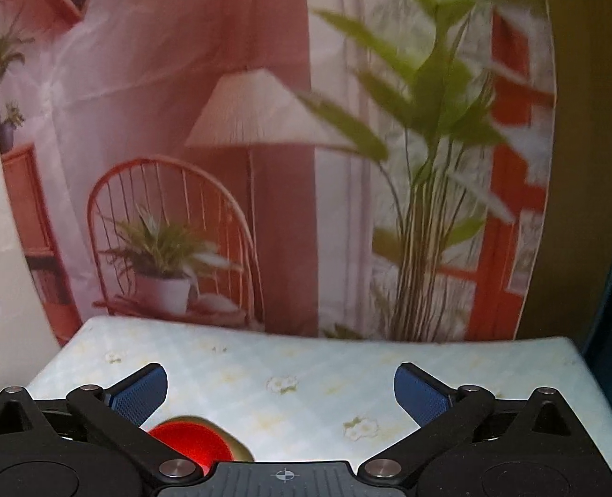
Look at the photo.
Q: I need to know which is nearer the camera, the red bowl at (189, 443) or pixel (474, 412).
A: pixel (474, 412)
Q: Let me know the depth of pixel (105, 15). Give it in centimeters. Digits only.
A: 48.9
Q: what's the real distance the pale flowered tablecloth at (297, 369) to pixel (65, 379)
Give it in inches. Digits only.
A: 16.1
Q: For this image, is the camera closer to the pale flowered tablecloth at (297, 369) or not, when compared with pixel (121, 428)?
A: No
